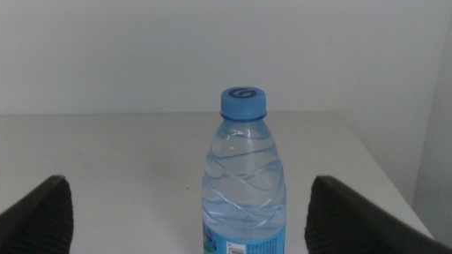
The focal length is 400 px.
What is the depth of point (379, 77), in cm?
62.3
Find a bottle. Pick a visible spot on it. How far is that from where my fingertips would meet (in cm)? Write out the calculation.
Where the fingertips would meet: at (191, 202), depth ≈ 11.9 cm
Bottle: at (243, 186), depth ≈ 27.7 cm
Ahead = object depth - fingertip depth = 27.7 - 11.9 = 15.8 cm
Right of the fingertips ≈ 4.5 cm
Down from the fingertips ≈ 3.1 cm
Straight-line distance = sqrt(ahead^2 + right^2 + down^2) = sqrt(15.8^2 + 4.5^2 + 3.1^2) = 16.7 cm
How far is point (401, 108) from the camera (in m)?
0.638
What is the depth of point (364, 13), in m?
0.589
